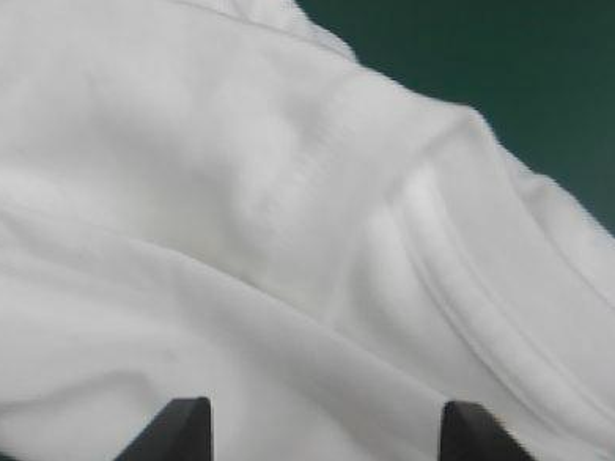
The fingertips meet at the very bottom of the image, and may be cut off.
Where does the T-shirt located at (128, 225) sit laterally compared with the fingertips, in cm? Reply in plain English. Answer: In the left-right direction, the T-shirt located at (128, 225) is displaced from the claw by 5.2 centimeters left.
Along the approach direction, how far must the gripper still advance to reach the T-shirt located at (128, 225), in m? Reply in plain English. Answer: The fingertips would come level with the T-shirt located at (128, 225) after a forward move of 0.093 meters.
